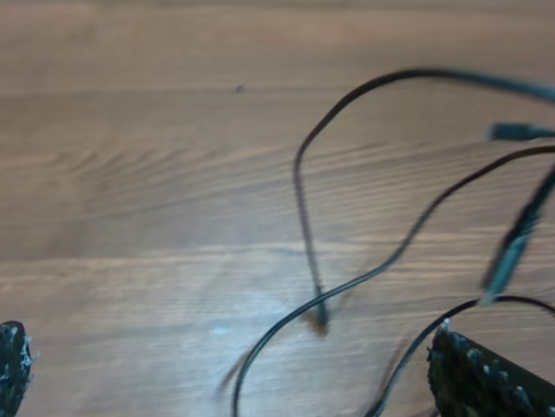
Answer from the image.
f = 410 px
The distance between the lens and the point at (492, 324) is 0.434 m.
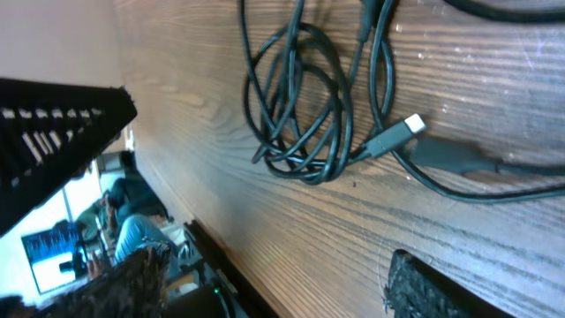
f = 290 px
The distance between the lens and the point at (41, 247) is 2.130 m.
